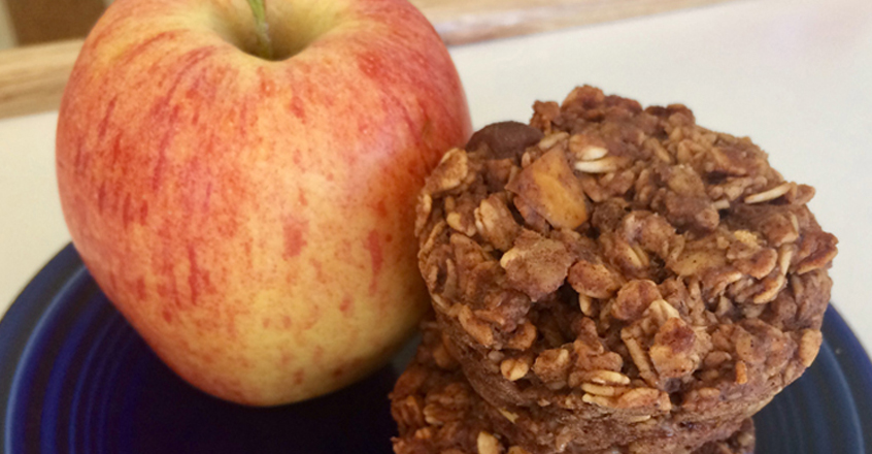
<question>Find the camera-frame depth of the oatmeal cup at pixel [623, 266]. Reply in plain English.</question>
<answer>17.7 cm or so.</answer>
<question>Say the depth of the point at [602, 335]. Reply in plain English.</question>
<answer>The depth is 17.2 cm.</answer>
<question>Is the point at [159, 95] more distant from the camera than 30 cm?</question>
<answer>No</answer>
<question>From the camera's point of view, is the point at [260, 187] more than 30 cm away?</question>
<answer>No</answer>
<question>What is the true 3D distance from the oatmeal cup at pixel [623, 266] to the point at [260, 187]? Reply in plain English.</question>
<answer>~6.4 cm</answer>
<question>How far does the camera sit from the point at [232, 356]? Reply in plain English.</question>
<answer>The point at [232, 356] sits about 20.7 cm away.</answer>
